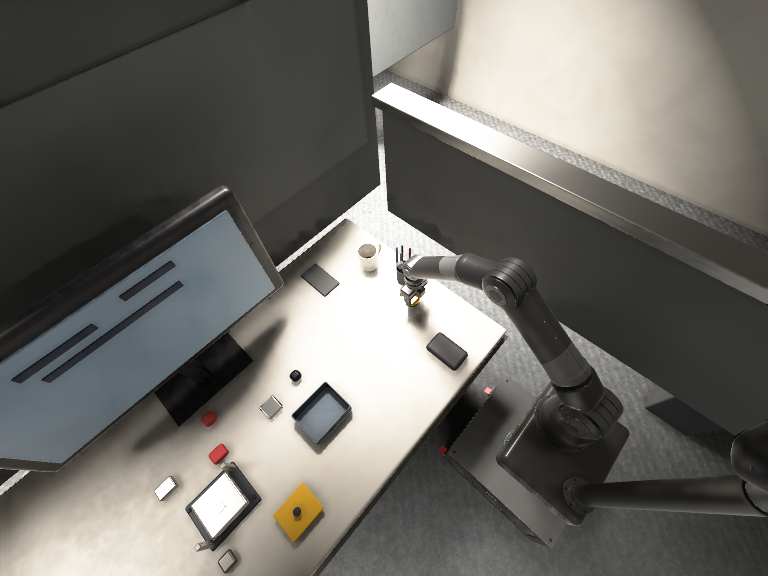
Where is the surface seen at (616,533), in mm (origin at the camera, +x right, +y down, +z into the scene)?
(1064, 1123, 1580)

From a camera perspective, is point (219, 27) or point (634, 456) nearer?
point (219, 27)

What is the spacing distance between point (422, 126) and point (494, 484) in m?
1.431

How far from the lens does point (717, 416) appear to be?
1132 millimetres

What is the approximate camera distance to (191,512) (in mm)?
1056

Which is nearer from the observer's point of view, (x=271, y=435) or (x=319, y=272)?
(x=271, y=435)

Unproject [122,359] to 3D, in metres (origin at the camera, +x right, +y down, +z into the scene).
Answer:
(-0.704, 0.192, 0.929)

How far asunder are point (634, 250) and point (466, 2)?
279.3 centimetres

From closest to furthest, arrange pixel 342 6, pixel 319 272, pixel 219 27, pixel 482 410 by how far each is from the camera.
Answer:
pixel 219 27 → pixel 342 6 → pixel 319 272 → pixel 482 410

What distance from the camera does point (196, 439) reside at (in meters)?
1.176

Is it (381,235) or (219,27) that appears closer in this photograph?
(219,27)

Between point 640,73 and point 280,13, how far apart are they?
2461 millimetres

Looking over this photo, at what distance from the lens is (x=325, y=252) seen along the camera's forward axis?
61.50 inches

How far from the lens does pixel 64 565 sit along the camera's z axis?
1013mm

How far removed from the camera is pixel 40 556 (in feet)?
3.368

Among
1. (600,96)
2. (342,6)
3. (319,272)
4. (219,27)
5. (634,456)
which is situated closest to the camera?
(219,27)

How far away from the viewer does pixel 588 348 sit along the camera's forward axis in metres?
2.034

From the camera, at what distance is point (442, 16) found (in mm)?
2524

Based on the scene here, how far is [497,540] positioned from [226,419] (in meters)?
1.337

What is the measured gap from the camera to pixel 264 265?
1.146 metres

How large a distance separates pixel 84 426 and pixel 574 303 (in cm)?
158.3

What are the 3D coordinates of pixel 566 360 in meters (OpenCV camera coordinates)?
(0.440, 0.175, 0.832)

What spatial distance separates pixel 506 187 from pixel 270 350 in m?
1.029
